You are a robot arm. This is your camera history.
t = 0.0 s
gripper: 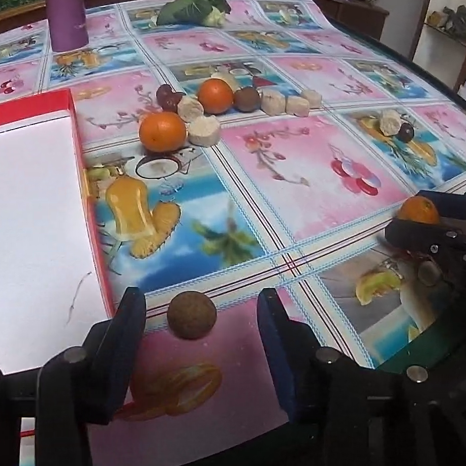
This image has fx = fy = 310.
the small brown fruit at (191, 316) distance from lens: 0.14 meters
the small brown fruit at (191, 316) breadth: 0.02 meters
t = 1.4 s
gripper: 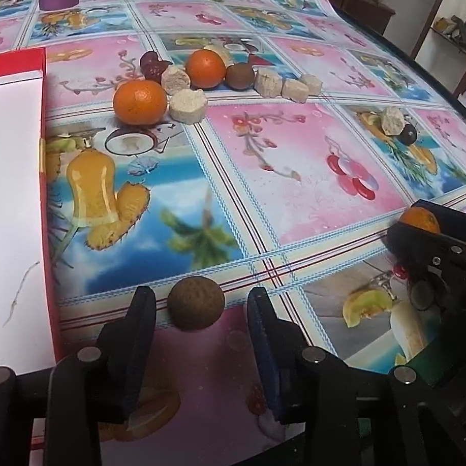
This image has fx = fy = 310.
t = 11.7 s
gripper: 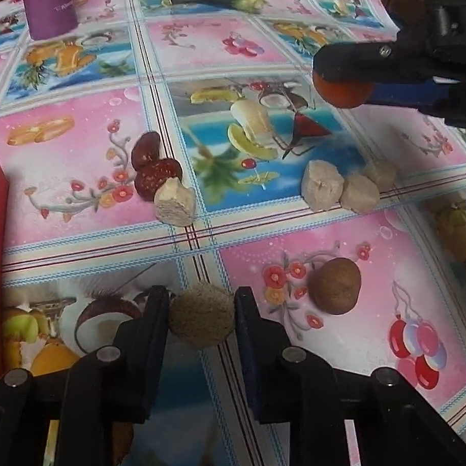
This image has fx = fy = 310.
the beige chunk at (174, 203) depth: 0.15 meters
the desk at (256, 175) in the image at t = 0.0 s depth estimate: 0.23 meters
